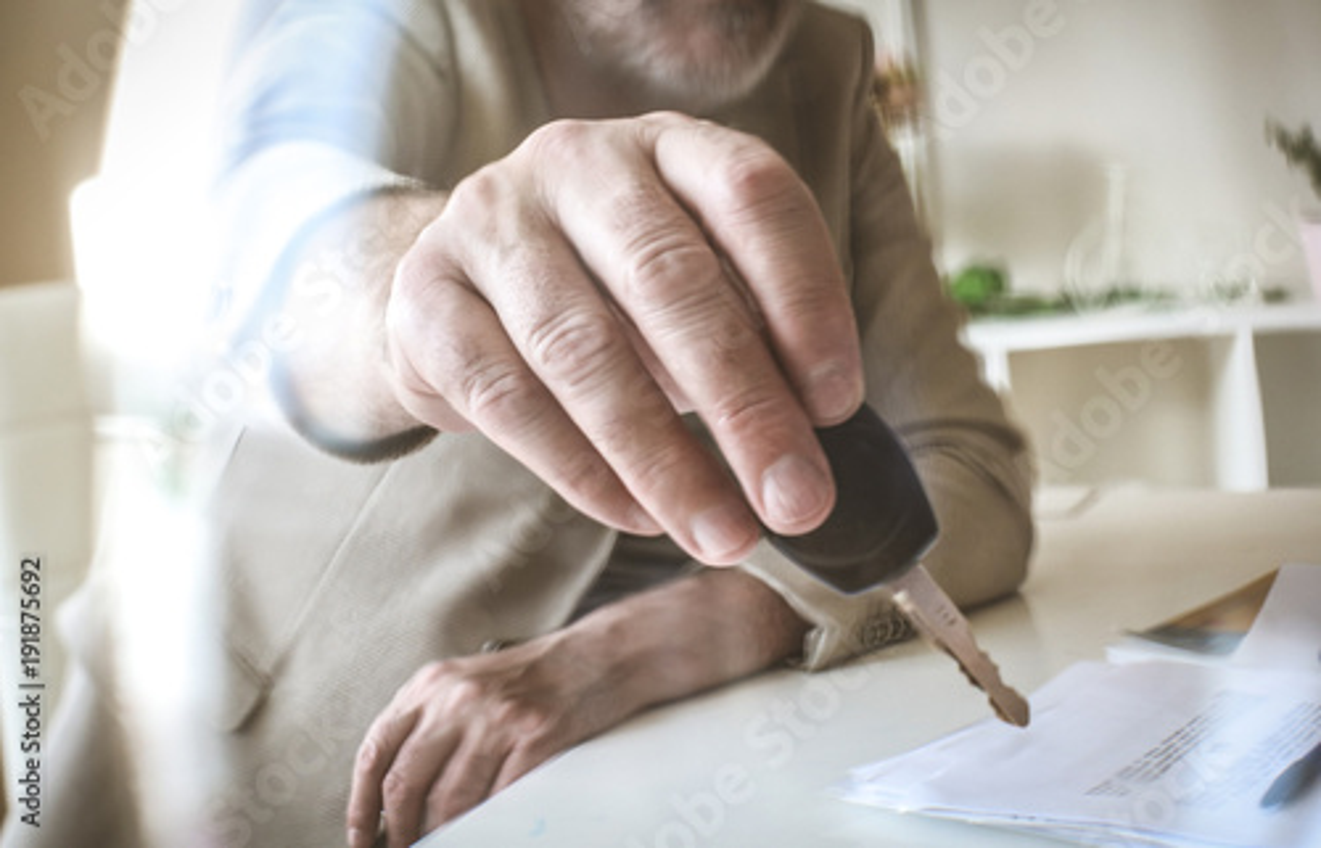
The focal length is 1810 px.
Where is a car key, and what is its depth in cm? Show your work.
Position in the image: (891, 548)
Endpoints: (820, 429), (1018, 725)
Apparent span = sqrt((1018 - 820)^2 + (725 - 429)^2) = 356 px
True span ≈ 7.2 cm
Distance = focal length * true span / apparent span = 1810 * 7.2 / 356 = 36.6 cm
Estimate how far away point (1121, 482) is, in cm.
36.8
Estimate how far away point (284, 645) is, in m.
0.384
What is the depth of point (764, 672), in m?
0.388
